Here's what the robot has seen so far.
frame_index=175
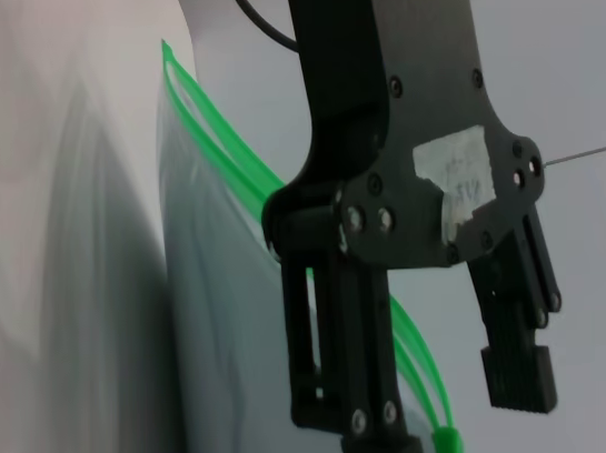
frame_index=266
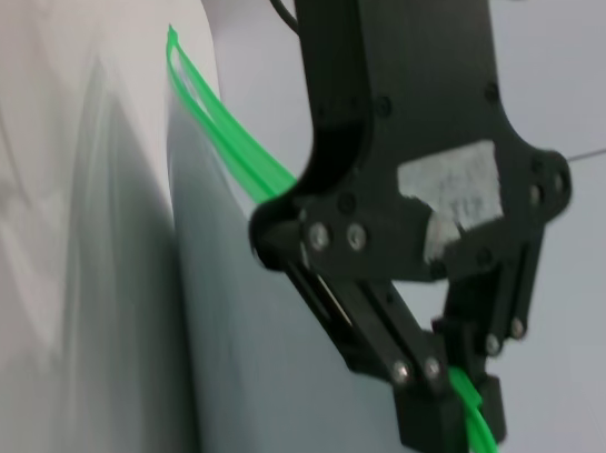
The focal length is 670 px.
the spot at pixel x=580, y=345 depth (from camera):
471 mm
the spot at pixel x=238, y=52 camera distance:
711 mm
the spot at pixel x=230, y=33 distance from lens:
726 mm
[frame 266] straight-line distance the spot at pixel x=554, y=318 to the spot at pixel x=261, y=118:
331 mm
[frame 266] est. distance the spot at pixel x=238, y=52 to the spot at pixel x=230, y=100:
63 mm
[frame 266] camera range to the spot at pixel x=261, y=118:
661 mm
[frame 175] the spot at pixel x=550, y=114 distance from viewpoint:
571 mm
